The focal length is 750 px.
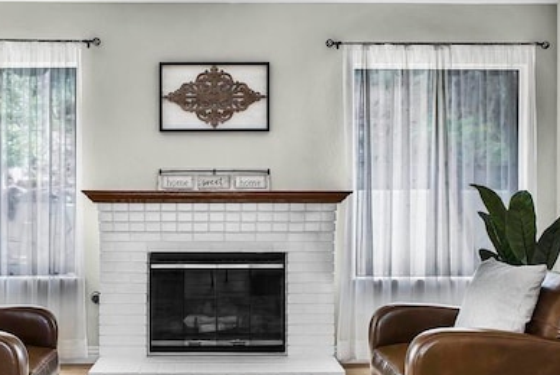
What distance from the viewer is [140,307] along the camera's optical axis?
5.04 meters

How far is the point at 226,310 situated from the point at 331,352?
77 cm

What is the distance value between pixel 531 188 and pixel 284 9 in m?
2.20

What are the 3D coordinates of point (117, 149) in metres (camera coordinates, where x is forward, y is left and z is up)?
(5.34, 1.17, 0.28)

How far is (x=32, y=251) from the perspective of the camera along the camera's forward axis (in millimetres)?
5205

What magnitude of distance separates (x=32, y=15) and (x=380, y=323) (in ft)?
11.1

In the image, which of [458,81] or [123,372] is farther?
[458,81]

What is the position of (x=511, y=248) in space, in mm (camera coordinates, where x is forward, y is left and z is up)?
(4689, -1395, -371)

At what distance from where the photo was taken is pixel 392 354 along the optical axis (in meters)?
3.45

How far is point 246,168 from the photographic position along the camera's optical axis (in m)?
5.43

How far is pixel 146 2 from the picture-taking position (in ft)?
17.7

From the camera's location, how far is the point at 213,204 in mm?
5127

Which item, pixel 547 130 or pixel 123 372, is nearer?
pixel 123 372

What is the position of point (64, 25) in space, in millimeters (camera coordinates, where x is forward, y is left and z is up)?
(5334, 1562, 1174)

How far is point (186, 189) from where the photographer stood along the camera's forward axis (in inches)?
206

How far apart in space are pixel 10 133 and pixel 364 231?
8.60 feet

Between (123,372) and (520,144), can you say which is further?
(520,144)

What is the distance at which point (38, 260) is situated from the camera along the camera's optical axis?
5200mm

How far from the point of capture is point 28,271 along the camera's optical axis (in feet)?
17.1

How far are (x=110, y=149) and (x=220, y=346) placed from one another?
63.4 inches

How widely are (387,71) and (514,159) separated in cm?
111
